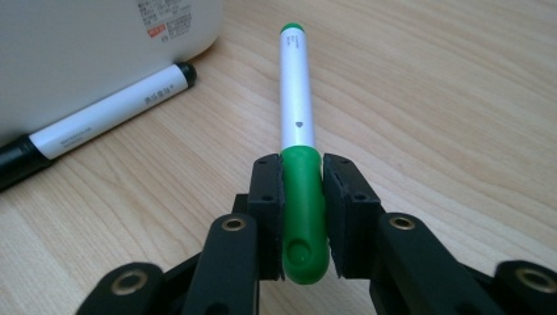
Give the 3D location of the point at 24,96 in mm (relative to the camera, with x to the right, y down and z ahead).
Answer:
(-113, -28, 126)

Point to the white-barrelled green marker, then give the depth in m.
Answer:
[297, 99], 0.130 m

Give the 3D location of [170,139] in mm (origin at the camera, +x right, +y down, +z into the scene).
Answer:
(-59, -10, 156)

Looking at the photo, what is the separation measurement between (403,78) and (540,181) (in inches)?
3.70

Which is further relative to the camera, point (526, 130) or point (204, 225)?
point (526, 130)

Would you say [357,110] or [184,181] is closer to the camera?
[184,181]

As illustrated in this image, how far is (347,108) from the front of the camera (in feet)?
0.566

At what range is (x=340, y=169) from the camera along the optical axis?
0.297 feet

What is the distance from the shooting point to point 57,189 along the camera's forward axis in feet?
0.454

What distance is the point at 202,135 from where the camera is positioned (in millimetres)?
158

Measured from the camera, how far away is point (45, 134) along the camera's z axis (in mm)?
137

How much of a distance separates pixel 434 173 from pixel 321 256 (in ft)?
0.319

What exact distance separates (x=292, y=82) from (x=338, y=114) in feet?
0.145

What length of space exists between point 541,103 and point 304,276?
0.199 metres

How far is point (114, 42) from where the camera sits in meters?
0.136

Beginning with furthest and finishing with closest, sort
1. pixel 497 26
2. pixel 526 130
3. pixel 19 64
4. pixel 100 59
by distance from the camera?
pixel 497 26 → pixel 526 130 → pixel 100 59 → pixel 19 64

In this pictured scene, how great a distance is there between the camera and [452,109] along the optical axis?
0.573ft

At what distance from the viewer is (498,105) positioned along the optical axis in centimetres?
17.7

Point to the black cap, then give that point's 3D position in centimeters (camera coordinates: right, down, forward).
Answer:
(21, 160), at (-12.0, 0.1, 13.3)
